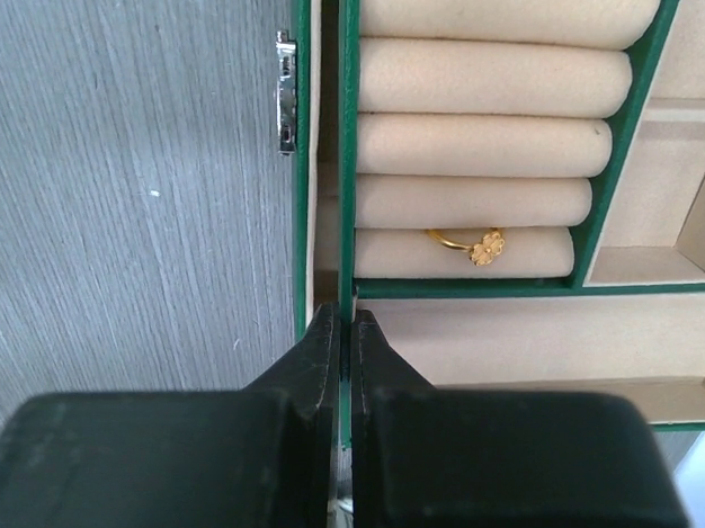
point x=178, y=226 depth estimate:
20.9 cm
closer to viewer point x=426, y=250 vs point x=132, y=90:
point x=426, y=250
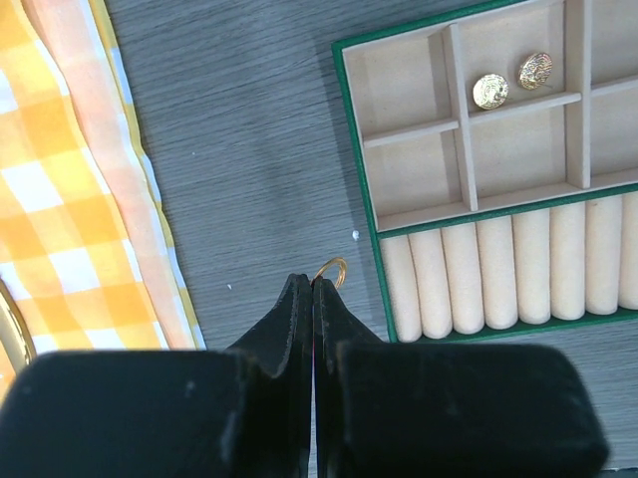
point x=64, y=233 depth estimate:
22.3 cm
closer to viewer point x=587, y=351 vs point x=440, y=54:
point x=440, y=54
